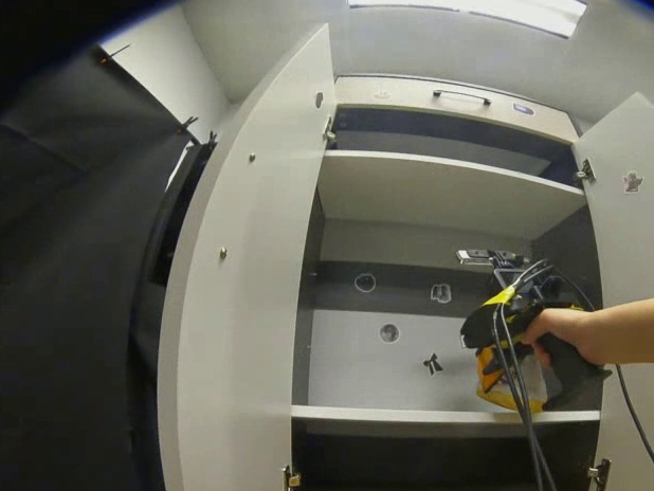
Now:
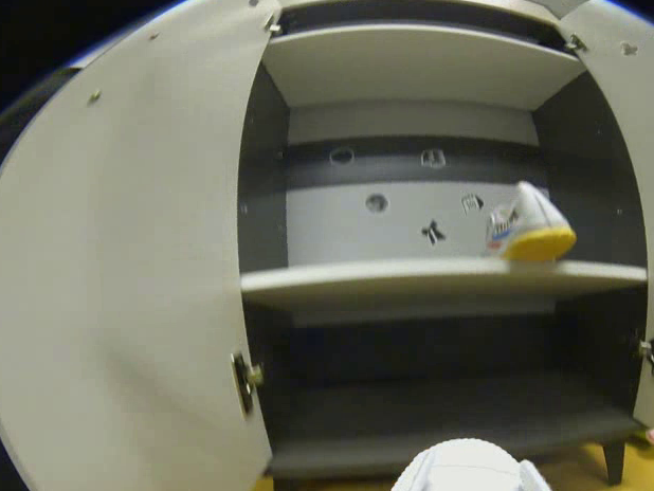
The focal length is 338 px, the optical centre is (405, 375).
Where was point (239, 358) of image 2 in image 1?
[287, 469]
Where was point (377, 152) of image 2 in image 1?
[395, 284]
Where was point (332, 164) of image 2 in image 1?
[356, 289]
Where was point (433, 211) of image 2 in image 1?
[435, 344]
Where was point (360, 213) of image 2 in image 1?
[374, 340]
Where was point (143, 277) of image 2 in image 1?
[249, 416]
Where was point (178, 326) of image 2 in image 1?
[261, 448]
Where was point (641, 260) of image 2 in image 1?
[597, 404]
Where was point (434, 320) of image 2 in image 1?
[426, 439]
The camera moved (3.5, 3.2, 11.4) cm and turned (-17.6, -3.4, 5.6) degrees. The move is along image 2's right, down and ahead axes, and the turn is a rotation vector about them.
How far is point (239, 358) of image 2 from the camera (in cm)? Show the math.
Same point in image 1: (287, 469)
Lens distortion: too large to triangulate
Depth by eye: about 25.6 cm
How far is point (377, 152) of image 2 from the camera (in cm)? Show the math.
Same point in image 1: (395, 284)
Lens distortion: too large to triangulate
Depth by eye: about 46.3 cm
